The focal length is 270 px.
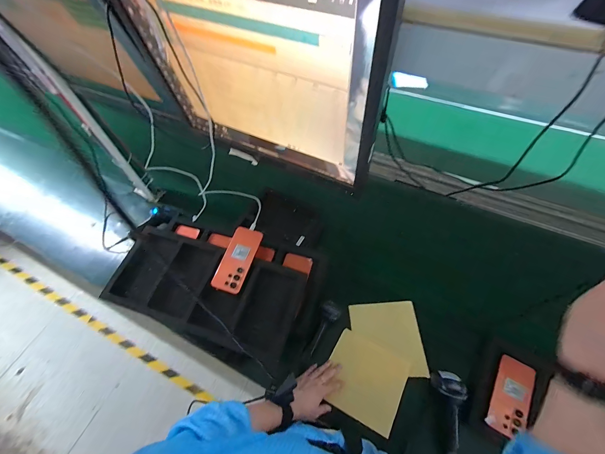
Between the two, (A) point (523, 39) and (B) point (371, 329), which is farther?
(B) point (371, 329)

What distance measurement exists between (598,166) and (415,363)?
55.1 cm

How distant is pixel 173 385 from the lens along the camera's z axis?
137.8 centimetres

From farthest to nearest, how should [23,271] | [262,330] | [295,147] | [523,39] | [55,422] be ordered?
[23,271]
[55,422]
[262,330]
[295,147]
[523,39]

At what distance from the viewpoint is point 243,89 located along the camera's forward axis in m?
0.386

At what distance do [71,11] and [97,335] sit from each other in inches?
64.52

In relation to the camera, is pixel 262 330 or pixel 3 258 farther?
pixel 3 258

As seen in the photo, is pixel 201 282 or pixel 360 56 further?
pixel 201 282

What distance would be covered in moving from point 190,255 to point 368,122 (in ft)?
1.940

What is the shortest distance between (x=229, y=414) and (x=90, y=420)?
4.456 ft

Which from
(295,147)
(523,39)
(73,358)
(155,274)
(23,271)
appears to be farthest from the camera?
(23,271)

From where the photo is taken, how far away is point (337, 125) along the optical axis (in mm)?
356

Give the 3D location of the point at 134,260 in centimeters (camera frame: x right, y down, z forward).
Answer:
(-44.7, 8.8, 73.1)

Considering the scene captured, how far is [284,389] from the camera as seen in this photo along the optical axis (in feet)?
1.802

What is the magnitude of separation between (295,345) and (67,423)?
1.409 metres

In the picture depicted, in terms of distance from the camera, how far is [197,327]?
65.1cm

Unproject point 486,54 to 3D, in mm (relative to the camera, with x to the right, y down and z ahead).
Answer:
(182, -171, 271)

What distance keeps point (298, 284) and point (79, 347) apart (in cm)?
152.5

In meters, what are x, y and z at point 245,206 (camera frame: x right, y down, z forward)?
(-0.175, -0.061, 0.832)

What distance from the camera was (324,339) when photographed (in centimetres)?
72.7

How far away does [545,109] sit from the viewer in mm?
274

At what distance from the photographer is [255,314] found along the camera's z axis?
2.168 ft

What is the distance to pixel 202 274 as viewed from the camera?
703mm
